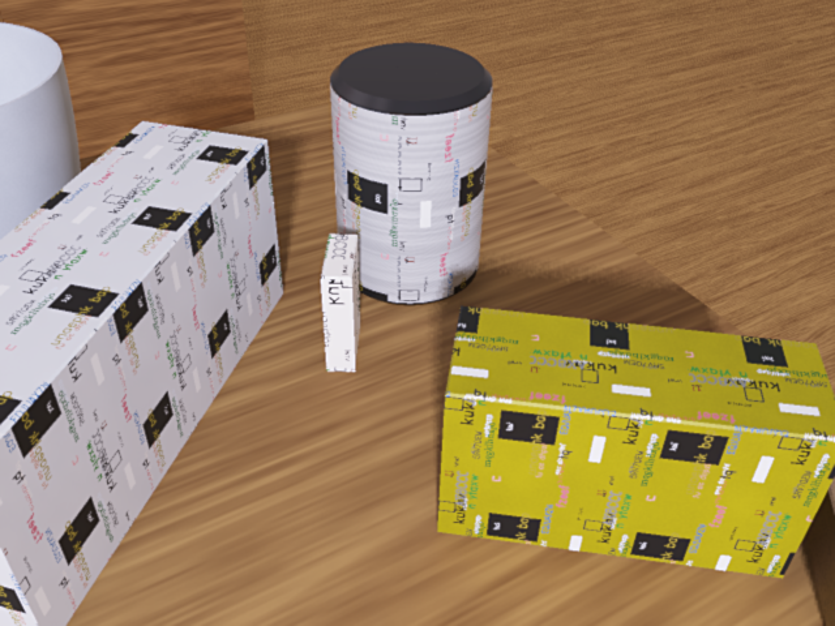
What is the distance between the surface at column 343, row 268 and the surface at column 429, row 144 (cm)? 7 cm
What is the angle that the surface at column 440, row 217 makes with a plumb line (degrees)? 0°
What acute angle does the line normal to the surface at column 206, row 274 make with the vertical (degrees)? 90°
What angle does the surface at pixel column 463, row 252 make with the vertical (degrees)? 0°
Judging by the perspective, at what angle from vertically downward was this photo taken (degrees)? 51°
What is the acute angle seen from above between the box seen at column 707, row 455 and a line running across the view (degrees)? 8°
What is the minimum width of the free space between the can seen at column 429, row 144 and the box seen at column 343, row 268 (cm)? 2 cm
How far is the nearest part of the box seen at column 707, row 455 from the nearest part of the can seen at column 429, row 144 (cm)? 9 cm
